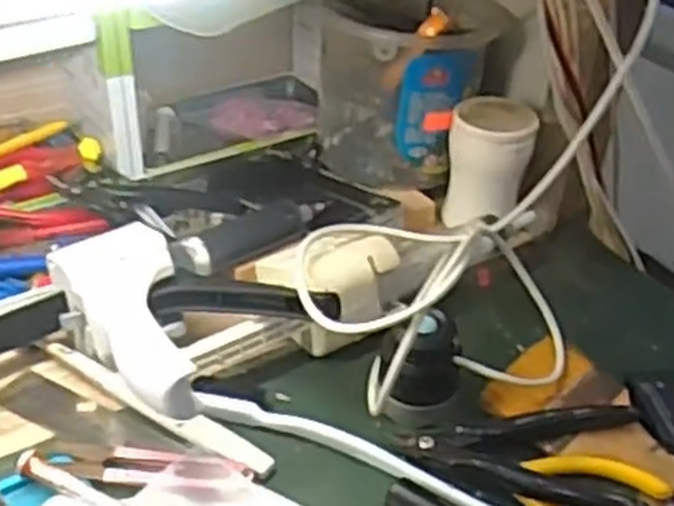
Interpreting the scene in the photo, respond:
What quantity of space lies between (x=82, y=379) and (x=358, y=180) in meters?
0.24

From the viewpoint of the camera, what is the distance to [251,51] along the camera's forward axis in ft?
2.49

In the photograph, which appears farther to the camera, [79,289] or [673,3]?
[673,3]

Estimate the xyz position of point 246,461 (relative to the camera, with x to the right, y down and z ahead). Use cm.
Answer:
(-4.4, 10.0, 43.6)

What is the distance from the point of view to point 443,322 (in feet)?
1.50

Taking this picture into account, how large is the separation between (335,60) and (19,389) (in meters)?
0.29

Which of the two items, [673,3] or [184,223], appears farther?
[673,3]

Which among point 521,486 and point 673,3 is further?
point 673,3

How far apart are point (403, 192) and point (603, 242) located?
138 mm

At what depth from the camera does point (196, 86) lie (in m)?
0.74

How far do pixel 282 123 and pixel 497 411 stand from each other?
30.3 cm

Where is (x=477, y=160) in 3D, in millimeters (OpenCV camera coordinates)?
(90, -59, 589)

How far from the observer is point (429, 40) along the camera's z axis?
0.57 metres

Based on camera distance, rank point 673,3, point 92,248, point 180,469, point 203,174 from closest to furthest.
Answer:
point 180,469, point 92,248, point 203,174, point 673,3

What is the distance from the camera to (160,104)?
730mm

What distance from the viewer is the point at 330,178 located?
2.134 ft

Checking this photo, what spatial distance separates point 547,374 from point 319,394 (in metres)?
0.12

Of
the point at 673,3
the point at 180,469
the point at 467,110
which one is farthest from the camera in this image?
the point at 673,3

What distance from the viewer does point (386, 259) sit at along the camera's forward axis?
0.51 meters

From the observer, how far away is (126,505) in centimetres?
40.7

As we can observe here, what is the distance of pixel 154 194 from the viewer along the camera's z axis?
618 millimetres

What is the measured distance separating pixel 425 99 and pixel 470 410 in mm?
216

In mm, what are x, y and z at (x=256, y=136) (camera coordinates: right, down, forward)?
(-60, -86, 683)
